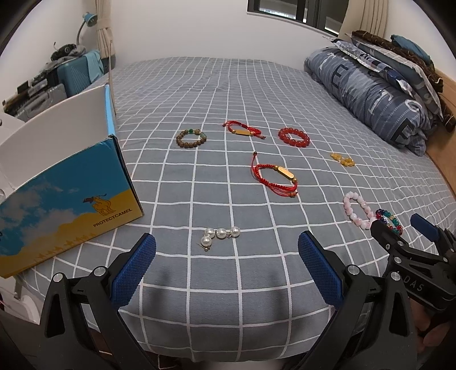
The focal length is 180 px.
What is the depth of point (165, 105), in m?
0.460
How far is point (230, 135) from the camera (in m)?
0.343
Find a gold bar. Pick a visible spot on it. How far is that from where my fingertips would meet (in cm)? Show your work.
Where the fingertips would meet: pixel (226, 232), depth ≈ 13.1 cm
Gold bar: pixel (281, 170), depth ≈ 27.4 cm
Ahead = object depth - fingertip depth = 27.4 - 13.1 = 14.3 cm
Right of the fingertips ≈ 8.8 cm
Down from the fingertips ≈ -6.2 cm
Distance = √(ahead² + right² + down²) = √(14.3² + 8.8² + (-6.2)²) = 17.9 cm
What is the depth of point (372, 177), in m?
0.302
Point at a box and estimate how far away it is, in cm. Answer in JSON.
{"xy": [87, 198], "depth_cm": 13.3}
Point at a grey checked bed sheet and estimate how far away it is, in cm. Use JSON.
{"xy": [242, 299], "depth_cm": 14.2}
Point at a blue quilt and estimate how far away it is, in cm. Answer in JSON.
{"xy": [327, 67], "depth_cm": 73.1}
